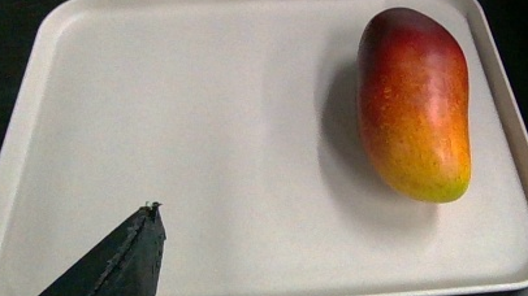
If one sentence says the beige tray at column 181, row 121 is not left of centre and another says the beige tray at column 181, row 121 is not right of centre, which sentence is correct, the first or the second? The second
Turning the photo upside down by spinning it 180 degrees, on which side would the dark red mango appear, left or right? Left
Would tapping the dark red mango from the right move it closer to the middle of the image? Yes
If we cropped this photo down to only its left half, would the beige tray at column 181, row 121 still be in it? Yes
